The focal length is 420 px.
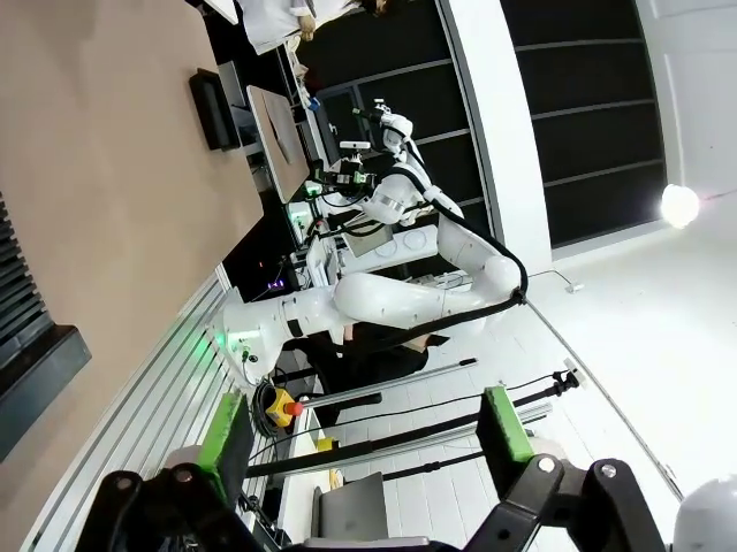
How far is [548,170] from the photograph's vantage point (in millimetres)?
4739

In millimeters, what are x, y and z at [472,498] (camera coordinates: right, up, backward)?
(681, -1407, -2407)

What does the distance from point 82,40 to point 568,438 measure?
10.561 ft

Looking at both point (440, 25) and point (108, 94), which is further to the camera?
point (440, 25)

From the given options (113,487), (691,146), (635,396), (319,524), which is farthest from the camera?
(691,146)

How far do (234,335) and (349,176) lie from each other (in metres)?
0.47

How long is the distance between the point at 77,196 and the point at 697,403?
3.55 metres

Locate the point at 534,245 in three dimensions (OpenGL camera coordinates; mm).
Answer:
(2070, 457, -4883)

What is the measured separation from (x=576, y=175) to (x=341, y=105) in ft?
10.01

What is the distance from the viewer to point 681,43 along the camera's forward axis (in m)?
3.38

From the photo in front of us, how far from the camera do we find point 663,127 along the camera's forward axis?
442.8 centimetres

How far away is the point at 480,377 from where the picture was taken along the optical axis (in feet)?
11.83

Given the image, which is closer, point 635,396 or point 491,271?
point 491,271

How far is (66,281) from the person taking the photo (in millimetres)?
316

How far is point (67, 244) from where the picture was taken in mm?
327

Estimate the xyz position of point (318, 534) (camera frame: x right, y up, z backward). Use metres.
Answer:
(-0.133, -0.678, -0.977)

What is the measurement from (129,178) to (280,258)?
158.7cm

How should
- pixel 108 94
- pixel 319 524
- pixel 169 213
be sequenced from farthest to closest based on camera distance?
1. pixel 319 524
2. pixel 169 213
3. pixel 108 94

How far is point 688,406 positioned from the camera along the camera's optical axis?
7.736 ft

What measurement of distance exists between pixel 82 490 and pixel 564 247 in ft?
18.35

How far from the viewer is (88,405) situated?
30.3cm

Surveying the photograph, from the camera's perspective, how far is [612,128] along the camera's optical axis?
450.8cm

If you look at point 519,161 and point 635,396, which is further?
point 519,161
